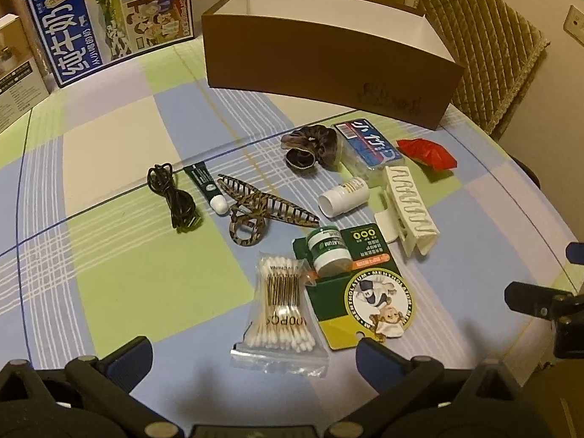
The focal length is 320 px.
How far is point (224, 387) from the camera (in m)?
0.233
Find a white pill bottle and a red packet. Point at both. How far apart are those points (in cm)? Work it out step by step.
White pill bottle: pixel (342, 196), depth ~ 28.8 cm
Red packet: pixel (427, 152), depth ~ 31.8 cm
Difference across the image ~ 13.9 cm
Depth difference = 31.8 - 28.8 = 3.0 cm
Total distance = sqrt(difference across the image**2 + depth difference**2) = sqrt(13.9**2 + 3.0**2) = 14.2 cm
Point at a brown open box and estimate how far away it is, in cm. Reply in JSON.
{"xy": [323, 58], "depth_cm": 33.7}
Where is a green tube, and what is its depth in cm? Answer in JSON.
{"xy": [206, 185], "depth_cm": 31.7}
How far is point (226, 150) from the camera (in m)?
0.354
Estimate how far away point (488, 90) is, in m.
0.604
